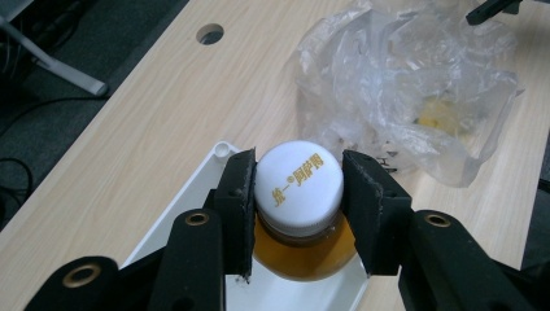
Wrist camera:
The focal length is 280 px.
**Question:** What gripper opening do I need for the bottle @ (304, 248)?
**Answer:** About 27 mm

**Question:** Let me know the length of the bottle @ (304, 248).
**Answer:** About 53 mm

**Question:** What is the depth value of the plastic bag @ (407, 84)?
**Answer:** About 304 mm

